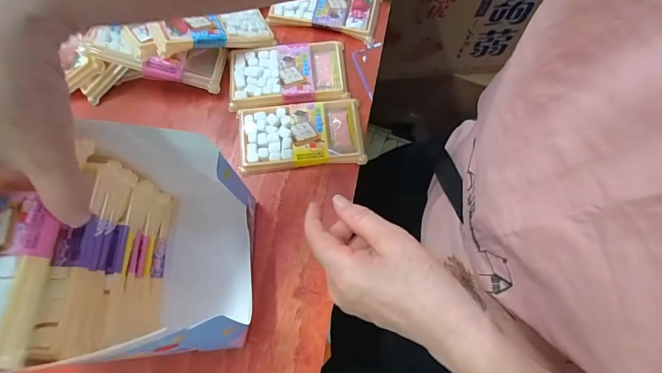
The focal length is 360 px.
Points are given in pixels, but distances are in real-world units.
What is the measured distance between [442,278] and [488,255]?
119 millimetres

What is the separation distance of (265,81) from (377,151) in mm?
749

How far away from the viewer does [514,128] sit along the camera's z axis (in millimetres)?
258

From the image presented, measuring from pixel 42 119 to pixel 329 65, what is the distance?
31.1 cm

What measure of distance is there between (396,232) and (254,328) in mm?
177

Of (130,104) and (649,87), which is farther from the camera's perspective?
(130,104)

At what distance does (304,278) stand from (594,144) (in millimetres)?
262

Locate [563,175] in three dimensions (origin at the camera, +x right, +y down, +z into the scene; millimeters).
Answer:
(155, -7, 242)

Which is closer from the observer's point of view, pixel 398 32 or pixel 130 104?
pixel 130 104

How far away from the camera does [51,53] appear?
0.17 m

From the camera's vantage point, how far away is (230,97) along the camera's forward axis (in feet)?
1.37

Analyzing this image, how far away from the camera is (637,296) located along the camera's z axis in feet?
0.69

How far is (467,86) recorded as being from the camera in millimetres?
918

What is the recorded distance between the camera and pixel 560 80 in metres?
0.22

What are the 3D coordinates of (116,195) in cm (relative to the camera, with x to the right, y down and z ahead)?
(-16.9, 0.7, 28.7)

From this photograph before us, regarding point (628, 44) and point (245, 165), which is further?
point (245, 165)

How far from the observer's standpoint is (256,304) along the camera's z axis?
0.35 m

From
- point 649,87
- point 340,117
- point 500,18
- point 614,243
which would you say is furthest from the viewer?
point 500,18

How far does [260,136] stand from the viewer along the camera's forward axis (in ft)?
1.31

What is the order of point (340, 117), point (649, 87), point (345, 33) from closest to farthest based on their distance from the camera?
point (649, 87) < point (340, 117) < point (345, 33)

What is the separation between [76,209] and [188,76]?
22.2cm

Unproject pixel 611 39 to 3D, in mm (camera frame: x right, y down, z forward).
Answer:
(149, -78, 193)

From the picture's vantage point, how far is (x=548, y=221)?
257 millimetres
